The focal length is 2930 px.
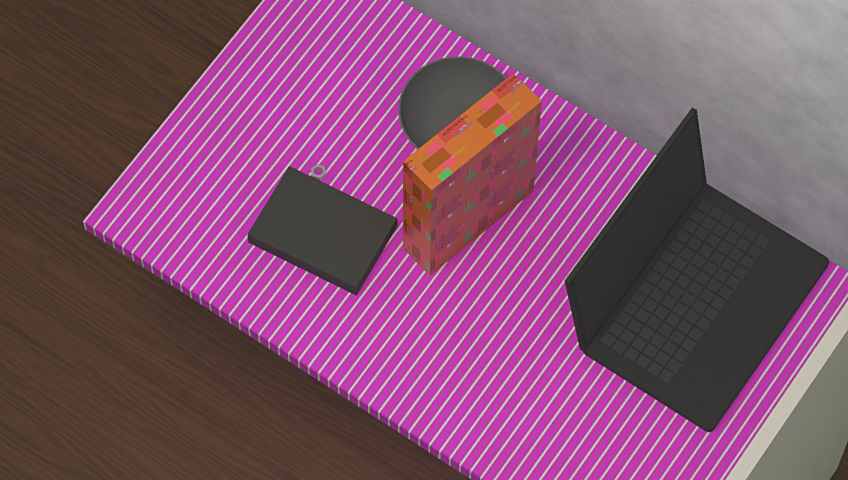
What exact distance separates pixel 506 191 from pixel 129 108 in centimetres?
111.3

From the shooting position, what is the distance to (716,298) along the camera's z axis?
4067mm

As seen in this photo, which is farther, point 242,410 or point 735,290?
point 242,410

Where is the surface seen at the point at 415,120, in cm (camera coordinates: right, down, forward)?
(-1.2, -17.0, 417.4)

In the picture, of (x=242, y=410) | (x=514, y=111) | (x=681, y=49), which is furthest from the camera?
(x=242, y=410)

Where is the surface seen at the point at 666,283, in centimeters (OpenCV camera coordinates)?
(33.7, 6.0, 407.6)

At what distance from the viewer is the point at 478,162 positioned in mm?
3889

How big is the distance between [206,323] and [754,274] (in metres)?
1.100

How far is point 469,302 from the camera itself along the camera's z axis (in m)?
4.076

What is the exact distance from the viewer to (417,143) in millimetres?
4146

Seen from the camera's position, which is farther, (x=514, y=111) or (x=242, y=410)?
(x=242, y=410)

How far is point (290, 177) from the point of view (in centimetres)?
412.1

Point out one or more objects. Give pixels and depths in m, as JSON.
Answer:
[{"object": "box", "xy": [322, 230], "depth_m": 4.087}]

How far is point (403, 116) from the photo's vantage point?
415.0cm

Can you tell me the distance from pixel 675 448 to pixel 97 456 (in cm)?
113.4

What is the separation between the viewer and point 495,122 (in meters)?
3.878

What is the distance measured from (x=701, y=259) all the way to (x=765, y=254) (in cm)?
9.0

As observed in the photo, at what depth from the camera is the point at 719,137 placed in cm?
432.4
